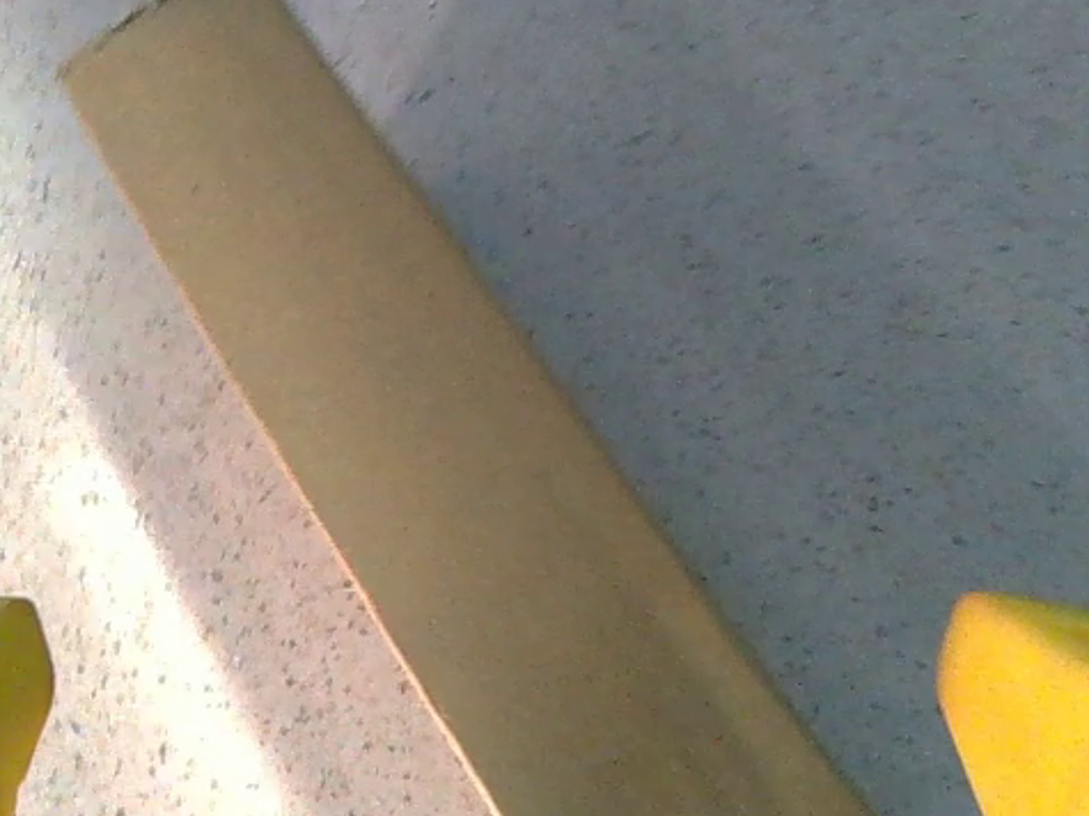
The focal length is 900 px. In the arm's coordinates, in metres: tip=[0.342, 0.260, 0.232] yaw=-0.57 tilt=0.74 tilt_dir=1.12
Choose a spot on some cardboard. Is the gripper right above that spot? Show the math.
Cardboard: pixel (615, 720)
Going straight down, the gripper lands at: (531, 608)
Error right in the picture ≈ 0.014 m
Error up in the picture ≈ -0.017 m
Picture right, in the arm's axes = (cos(yaw), sin(yaw)) = (cos(-0.57), sin(-0.57)) = (0.842, -0.540)
Picture up, in the arm's axes = (-sin(yaw), cos(yaw)) = (0.540, 0.842)
Move = error right * picture right + error up * picture up = 0.014 * (0.842, -0.540) + (-0.017) * (0.540, 0.842) = (0.003, -0.022) m
Goal = tip + move = (0.342, 0.260) + (0.003, -0.022) = (0.345, 0.238) m
Length of the move = sqrt(0.003^2 + (-0.022)^2) = 0.022 m
Lined up (within 0.02 m)? 0.022 >= 0.02, so no
